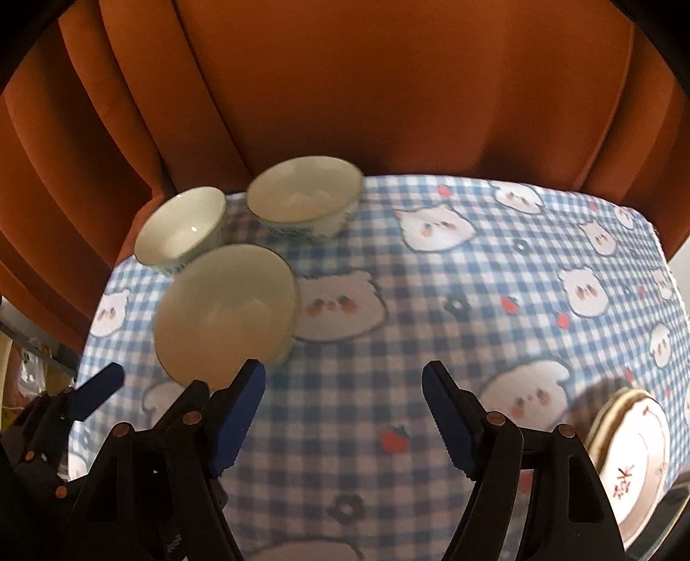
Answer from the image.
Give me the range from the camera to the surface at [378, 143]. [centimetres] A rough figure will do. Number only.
32

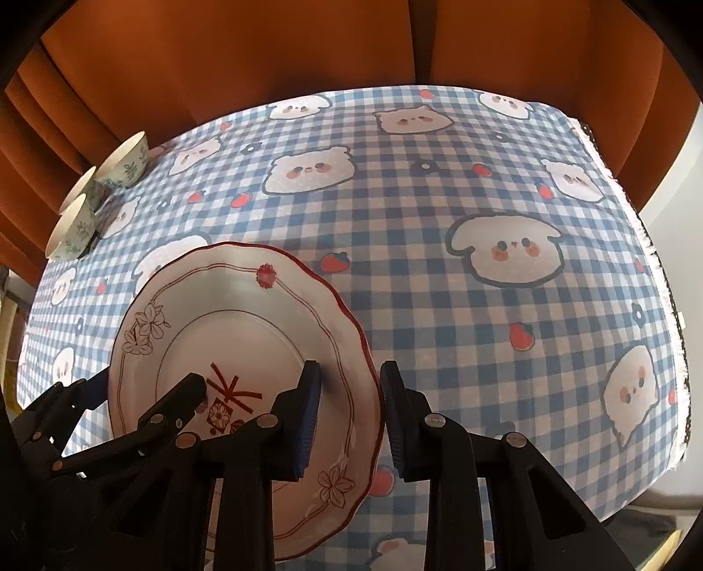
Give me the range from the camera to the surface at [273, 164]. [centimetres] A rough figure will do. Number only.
29

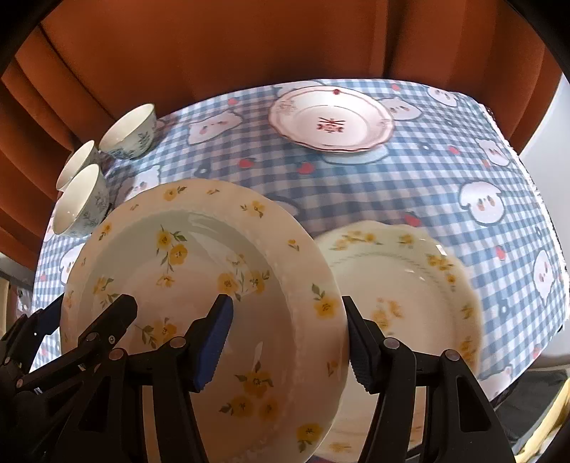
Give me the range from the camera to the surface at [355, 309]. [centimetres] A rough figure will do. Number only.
10

